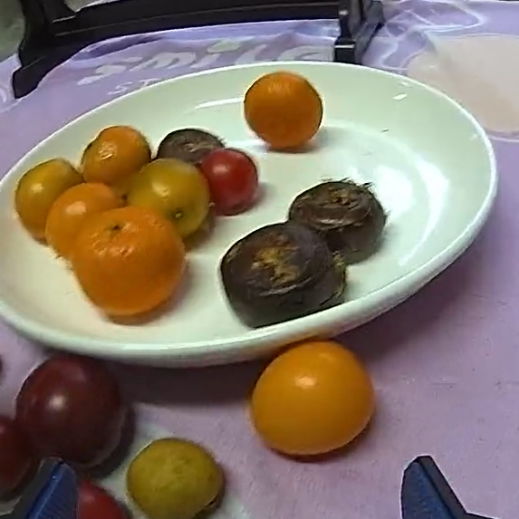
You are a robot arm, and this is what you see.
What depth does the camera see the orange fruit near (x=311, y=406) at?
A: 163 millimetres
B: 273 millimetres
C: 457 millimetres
A
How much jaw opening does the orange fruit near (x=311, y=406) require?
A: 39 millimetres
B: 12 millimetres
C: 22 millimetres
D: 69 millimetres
A
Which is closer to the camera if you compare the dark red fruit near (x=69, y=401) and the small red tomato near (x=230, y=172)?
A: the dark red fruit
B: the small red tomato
A
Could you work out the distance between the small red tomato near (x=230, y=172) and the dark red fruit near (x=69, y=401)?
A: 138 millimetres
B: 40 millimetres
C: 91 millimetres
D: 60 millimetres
A
